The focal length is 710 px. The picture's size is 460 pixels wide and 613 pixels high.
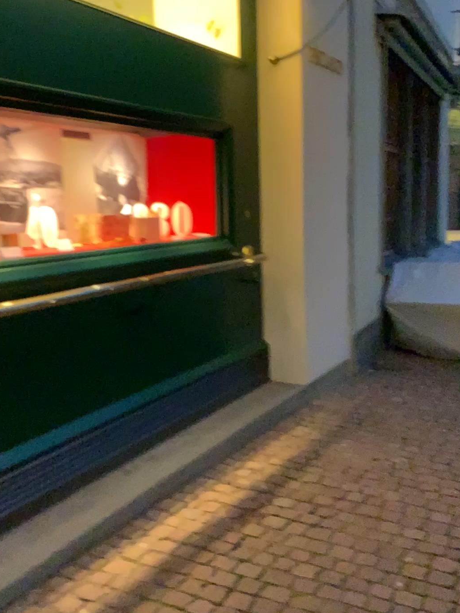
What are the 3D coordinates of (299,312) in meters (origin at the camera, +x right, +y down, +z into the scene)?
(0.47, 0.04, 4.93)

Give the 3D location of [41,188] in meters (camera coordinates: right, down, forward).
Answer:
(-1.00, -0.62, 3.72)

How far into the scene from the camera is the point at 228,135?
447 centimetres

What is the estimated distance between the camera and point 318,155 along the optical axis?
495 cm

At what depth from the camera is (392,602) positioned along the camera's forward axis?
2563 mm

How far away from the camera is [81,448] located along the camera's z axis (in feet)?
10.5

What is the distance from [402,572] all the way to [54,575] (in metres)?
1.31

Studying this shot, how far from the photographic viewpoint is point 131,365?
3.60m

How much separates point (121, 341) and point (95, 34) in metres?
1.45

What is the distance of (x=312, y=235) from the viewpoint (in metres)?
4.96

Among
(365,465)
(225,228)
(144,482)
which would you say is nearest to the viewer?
(144,482)

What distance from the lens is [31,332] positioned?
294 cm

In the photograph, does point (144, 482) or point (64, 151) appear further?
point (64, 151)

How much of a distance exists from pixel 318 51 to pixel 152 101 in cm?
169

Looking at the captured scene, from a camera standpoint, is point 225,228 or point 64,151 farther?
point 225,228

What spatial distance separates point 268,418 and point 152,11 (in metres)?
2.57

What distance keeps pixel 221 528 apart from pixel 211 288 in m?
1.64

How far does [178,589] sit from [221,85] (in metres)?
3.08

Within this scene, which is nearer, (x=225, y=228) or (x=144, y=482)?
(x=144, y=482)

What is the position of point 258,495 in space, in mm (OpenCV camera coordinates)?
(137, 905, 3426)

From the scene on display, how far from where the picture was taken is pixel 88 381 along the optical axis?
10.8 ft

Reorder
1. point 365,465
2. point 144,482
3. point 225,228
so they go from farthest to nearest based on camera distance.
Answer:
point 225,228 > point 365,465 > point 144,482

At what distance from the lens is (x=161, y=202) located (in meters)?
4.60
